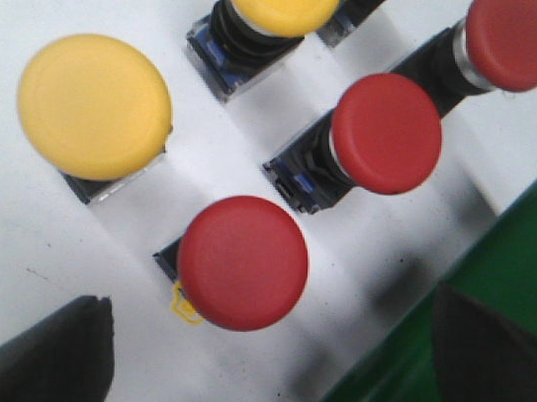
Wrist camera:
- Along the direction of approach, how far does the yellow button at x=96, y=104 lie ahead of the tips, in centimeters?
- Estimated 3.3 centimeters.
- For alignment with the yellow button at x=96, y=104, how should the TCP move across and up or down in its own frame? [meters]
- It's 0.045 meters to the left and 0.055 meters up.
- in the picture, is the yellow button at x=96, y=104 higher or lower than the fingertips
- In the picture, the yellow button at x=96, y=104 appears higher than the fingertips.
